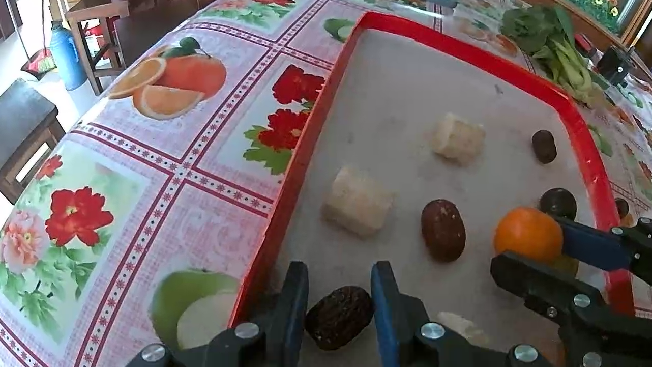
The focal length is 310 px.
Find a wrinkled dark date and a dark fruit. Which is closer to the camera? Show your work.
Wrinkled dark date: pixel (443, 226), depth ~ 13.2 cm
Dark fruit: pixel (335, 320), depth ~ 10.4 cm
Compare the depths: 10.4 < 13.2
Answer: dark fruit
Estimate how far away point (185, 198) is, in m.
0.133
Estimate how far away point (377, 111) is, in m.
0.187
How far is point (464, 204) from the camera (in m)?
0.161
